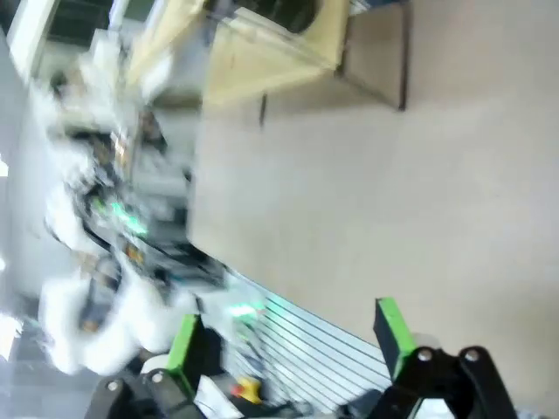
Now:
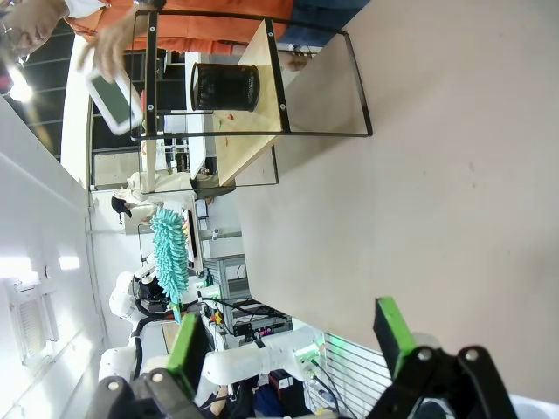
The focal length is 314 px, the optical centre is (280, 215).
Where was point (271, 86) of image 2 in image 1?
[336, 20]
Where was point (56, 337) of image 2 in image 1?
out of view
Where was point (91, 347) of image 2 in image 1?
[3, 264]
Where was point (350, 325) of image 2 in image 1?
[320, 296]
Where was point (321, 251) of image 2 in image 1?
[303, 212]
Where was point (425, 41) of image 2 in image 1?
[496, 45]
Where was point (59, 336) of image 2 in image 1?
out of view
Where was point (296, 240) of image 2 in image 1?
[272, 194]
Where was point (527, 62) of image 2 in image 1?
out of view
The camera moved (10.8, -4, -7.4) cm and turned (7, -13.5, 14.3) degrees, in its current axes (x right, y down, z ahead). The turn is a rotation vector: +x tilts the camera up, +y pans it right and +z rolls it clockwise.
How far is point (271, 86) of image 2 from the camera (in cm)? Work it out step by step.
In image 1: (336, 20)
Lens distortion: too large to triangulate
Depth by eye ≈ 43.7 cm
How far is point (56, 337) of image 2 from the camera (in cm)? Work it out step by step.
In image 1: out of view, so can't triangulate
Depth by eye ≈ 277.8 cm
